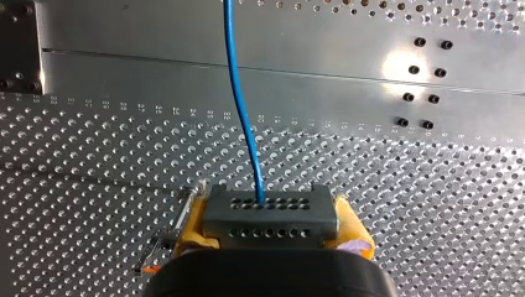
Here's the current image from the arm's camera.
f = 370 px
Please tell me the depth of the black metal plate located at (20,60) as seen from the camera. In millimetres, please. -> 412 mm
